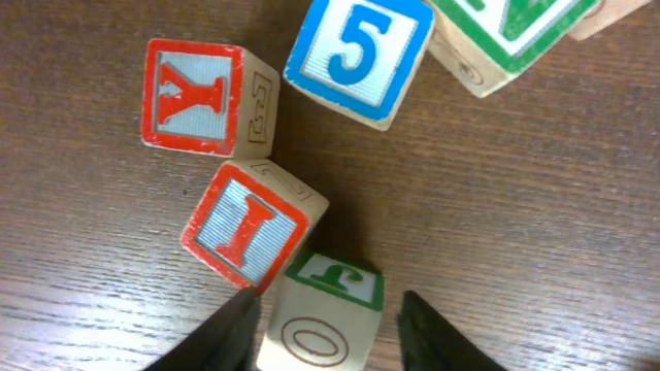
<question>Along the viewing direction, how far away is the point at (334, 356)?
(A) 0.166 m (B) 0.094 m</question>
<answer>(B) 0.094 m</answer>
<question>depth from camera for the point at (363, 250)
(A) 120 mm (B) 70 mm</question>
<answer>(A) 120 mm</answer>
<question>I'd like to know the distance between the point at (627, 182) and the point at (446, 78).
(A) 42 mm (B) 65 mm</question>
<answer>(B) 65 mm</answer>
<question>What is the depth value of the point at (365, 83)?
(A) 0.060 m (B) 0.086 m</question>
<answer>(B) 0.086 m</answer>
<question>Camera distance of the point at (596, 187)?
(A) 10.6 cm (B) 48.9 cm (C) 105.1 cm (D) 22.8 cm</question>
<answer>(A) 10.6 cm</answer>
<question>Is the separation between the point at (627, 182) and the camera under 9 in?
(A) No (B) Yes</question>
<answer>(B) Yes</answer>
